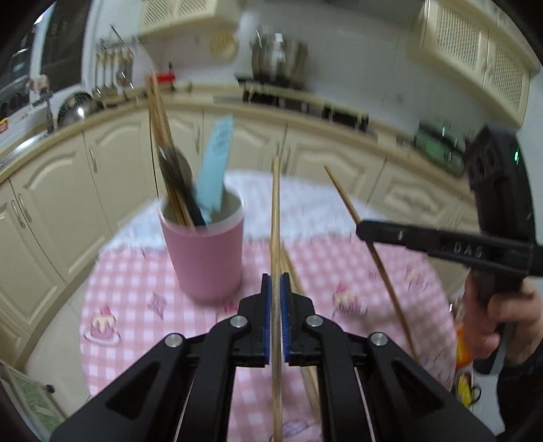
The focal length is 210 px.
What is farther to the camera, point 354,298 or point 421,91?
point 421,91

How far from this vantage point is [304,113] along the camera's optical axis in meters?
0.787

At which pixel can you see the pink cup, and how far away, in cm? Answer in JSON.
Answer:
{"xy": [204, 252], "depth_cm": 17.3}

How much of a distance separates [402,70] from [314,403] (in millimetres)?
1481

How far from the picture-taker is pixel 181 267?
0.640 ft

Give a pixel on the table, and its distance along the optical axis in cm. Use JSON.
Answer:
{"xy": [356, 272], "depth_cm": 29.1}

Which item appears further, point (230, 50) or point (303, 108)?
point (230, 50)

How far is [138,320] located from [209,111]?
0.906m

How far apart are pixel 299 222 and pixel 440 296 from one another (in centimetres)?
29.7

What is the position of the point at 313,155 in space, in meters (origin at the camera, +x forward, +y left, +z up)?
(0.790, -0.160, 0.288)

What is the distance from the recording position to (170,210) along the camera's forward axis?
17.7cm

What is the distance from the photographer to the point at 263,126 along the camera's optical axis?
2.581ft

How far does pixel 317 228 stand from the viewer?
1.134ft

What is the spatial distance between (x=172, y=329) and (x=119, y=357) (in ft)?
0.244

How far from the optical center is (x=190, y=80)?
126.3 centimetres

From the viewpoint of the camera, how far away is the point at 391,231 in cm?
14.7

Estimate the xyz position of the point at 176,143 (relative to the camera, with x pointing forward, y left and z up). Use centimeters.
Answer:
(97.5, 52.5, 45.3)

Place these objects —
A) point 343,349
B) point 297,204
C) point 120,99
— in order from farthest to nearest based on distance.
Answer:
point 120,99 > point 297,204 > point 343,349

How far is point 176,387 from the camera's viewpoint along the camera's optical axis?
4.9cm
